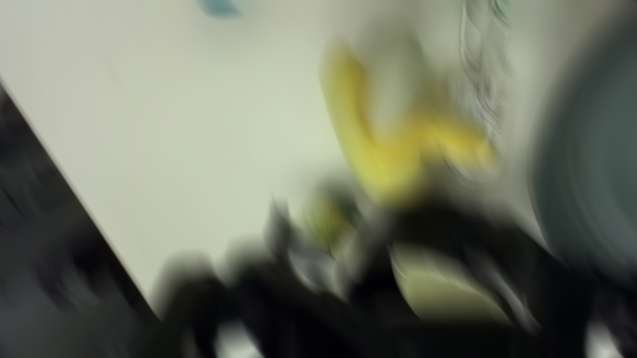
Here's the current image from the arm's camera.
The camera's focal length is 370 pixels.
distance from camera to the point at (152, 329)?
Around 8.8 centimeters.
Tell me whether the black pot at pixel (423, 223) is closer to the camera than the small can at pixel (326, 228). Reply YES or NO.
YES.
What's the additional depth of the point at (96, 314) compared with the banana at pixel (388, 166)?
Around 227.4 centimeters.
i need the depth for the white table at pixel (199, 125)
Around 35.5 centimeters.
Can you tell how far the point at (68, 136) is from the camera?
Around 48.4 centimeters.
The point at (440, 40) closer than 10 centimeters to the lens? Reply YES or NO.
NO.
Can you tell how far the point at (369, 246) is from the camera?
Around 26.1 centimeters.
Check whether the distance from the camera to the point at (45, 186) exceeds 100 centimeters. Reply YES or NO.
YES.
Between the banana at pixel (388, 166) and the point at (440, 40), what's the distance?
Around 8.0 centimeters.
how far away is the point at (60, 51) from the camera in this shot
Around 39.0 centimeters.
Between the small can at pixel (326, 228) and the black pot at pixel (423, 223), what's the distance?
Around 8.0 centimeters.
